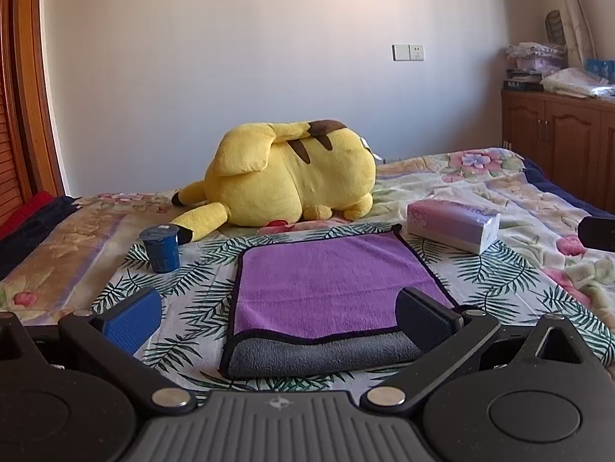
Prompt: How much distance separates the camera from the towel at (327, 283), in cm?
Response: ~49.6 centimeters

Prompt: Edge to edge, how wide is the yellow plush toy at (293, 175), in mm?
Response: ~221 millimeters

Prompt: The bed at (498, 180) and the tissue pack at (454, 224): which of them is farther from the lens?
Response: The bed

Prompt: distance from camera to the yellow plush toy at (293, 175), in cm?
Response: ~77.6 centimeters

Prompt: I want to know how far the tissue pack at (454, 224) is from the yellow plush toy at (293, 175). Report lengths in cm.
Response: ~35.6 centimeters

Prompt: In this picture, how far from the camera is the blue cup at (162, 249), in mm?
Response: ~559 millimeters

